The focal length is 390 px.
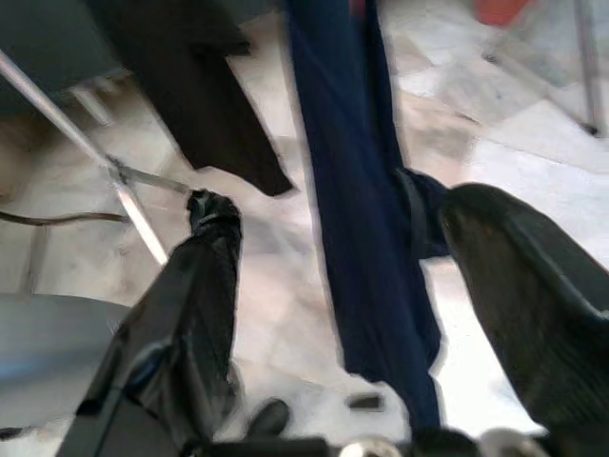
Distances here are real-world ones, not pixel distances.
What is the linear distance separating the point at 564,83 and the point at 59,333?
1.249 m

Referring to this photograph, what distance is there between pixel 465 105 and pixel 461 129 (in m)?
0.096

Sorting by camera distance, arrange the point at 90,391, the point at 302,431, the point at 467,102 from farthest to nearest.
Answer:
the point at 467,102 > the point at 302,431 > the point at 90,391

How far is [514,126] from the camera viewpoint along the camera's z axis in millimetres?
994

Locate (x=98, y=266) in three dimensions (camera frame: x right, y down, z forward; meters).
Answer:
(-0.579, 0.116, 1.082)

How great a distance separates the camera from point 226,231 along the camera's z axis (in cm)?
9.5

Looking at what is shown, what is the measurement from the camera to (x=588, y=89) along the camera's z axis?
882mm

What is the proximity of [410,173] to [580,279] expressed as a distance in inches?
7.70

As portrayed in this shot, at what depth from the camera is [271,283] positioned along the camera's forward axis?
91.2 centimetres

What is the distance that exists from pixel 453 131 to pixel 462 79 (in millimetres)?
223

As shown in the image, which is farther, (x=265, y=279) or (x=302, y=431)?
(x=265, y=279)

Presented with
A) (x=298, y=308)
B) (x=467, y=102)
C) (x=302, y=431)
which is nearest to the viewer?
(x=302, y=431)

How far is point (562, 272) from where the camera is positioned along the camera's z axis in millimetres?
61

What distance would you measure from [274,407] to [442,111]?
0.872 meters

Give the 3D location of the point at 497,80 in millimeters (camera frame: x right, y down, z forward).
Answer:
(553, -414, 1104)

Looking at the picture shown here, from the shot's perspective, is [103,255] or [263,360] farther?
[103,255]

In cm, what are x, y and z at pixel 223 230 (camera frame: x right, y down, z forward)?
(-2.0, 0.2, 9.4)

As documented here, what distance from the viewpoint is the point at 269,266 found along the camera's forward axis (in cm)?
93.8

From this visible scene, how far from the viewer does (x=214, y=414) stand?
78mm

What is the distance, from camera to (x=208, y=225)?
96 millimetres

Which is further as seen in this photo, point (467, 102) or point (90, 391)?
point (467, 102)

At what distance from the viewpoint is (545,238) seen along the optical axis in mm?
68

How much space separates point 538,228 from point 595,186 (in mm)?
993
